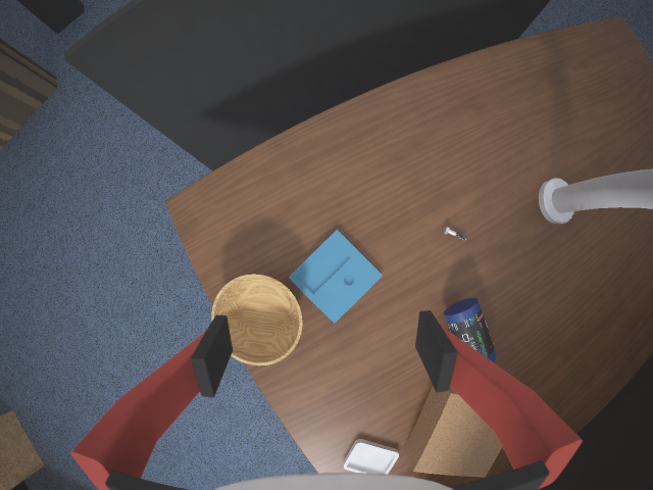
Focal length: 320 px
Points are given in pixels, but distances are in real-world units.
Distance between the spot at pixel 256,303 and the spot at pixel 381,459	376 mm
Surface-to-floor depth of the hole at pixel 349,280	4 mm
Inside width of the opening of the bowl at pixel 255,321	131 mm
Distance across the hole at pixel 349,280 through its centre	16 mm
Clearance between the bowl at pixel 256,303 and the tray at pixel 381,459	224 mm
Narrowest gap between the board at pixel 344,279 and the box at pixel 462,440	202 mm
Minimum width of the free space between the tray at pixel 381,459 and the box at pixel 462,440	13 mm
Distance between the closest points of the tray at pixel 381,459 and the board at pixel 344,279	232 mm
